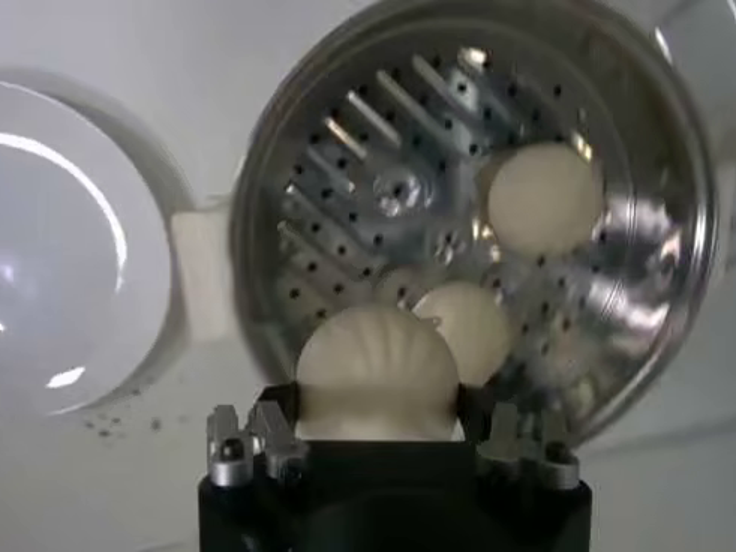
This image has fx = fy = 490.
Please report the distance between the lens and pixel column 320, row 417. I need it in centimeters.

22.7 centimeters

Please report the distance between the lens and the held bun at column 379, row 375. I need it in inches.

8.9 inches

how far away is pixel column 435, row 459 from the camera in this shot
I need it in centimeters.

15.8 centimeters

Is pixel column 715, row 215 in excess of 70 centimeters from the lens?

no

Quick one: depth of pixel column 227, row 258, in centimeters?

27.7 centimeters

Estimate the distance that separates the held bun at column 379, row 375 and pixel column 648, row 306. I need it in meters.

0.222 meters

